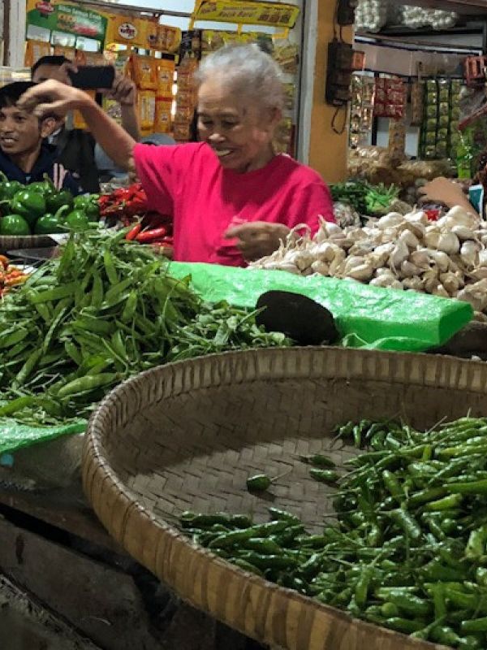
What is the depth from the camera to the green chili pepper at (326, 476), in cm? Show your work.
Edges: (309, 469), (338, 480)
Real span parallel to the image plane ≈ 7.0 cm
Span in pixels = √((338 - 309)² + (480 - 469)²) = 31 px
Focal length ≈ 950 px
Depth = focal length × real span / span in pixels = 950 × 7.0 / 31 = 214.5 cm
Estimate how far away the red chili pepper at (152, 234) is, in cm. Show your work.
Edges: (134, 237), (166, 232)
Real span parallel to the image plane ≈ 16.2 cm
Span in pixels = √((166 - 134)² + (237 - 232)²) = 32 px
Depth = focal length × real span / span in pixels = 950 × 16.2 / 32 = 480.9 cm
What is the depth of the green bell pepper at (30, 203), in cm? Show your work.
Edges: (9, 205), (47, 205)
Real span parallel to the image plane ≈ 19.1 cm
Span in pixels = 47 - 9 = 38 px
Depth = focal length × real span / span in pixels = 950 × 19.1 / 38 = 477.5 cm
